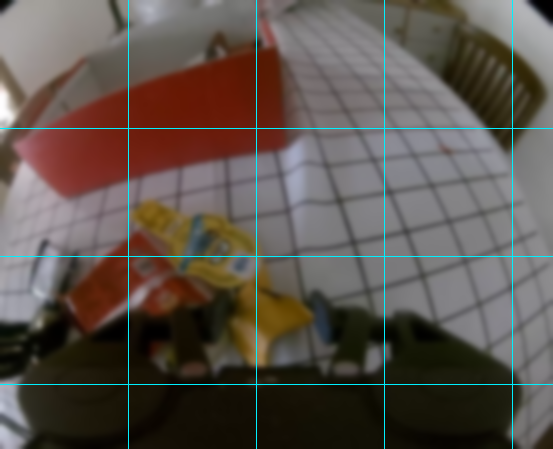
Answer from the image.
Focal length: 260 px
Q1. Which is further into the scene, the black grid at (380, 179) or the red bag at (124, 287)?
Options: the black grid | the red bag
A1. the black grid

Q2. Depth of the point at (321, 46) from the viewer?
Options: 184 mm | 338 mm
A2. 338 mm

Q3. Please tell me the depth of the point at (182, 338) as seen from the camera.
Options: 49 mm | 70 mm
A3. 70 mm

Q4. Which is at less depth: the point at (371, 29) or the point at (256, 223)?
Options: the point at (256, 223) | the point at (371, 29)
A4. the point at (256, 223)

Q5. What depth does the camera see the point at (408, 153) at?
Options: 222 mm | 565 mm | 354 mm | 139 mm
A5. 222 mm

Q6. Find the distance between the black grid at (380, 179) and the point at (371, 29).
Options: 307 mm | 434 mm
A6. 434 mm

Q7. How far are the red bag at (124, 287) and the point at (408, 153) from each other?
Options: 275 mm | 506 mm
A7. 275 mm

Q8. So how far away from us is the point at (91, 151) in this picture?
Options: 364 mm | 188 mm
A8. 188 mm

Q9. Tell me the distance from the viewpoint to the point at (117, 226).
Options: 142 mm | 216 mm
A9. 216 mm

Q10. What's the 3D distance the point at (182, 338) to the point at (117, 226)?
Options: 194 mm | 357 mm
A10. 194 mm

